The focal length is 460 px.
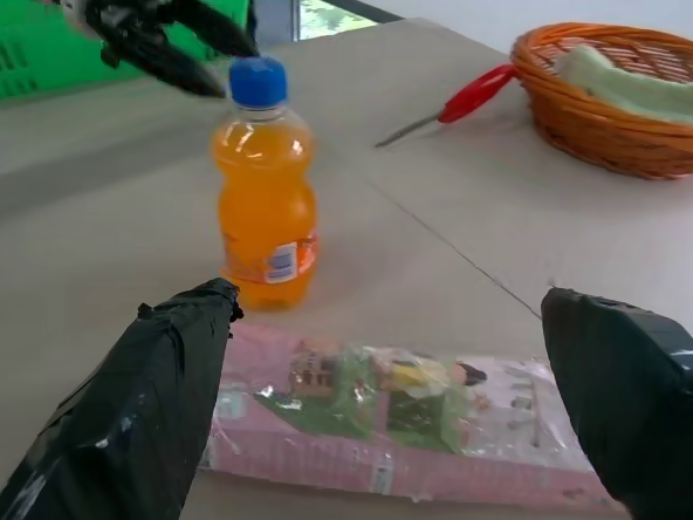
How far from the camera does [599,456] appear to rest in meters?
0.078

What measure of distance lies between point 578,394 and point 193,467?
7.0cm

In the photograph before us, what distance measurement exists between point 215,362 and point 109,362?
0.99 inches

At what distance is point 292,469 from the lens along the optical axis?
0.218 meters

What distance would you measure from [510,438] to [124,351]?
184 mm

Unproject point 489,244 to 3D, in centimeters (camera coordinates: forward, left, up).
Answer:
(37.6, -11.6, 1.3)

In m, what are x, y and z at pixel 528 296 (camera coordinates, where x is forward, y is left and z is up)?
(0.337, -0.132, -0.027)

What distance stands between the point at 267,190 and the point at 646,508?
0.218 m

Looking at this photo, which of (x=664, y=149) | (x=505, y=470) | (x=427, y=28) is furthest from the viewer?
(x=427, y=28)

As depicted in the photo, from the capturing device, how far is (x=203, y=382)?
83 mm

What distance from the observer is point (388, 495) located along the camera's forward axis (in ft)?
0.763

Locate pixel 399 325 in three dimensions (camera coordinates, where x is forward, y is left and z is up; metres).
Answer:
(0.310, -0.036, -0.044)

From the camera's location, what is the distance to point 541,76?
46.0 centimetres

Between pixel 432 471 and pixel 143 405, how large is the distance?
0.178 m

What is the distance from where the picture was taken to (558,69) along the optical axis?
502 mm

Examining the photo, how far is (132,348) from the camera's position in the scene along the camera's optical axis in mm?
68

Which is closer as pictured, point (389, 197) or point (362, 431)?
point (362, 431)

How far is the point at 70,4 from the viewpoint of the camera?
310 millimetres

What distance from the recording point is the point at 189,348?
7.7 cm

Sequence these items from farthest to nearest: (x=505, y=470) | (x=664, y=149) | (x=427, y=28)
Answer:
(x=427, y=28) → (x=664, y=149) → (x=505, y=470)

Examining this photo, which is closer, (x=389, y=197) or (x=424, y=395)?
(x=424, y=395)

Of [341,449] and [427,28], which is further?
[427,28]

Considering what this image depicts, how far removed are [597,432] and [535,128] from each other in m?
0.503
